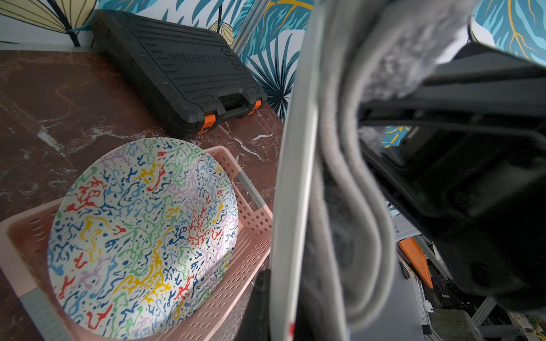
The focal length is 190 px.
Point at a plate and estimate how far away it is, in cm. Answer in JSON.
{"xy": [143, 237], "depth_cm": 25.7}
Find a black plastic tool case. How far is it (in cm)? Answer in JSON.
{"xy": [179, 64], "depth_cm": 43.8}
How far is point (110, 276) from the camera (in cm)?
22.4
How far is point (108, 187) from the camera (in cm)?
23.3
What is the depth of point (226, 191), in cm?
38.0
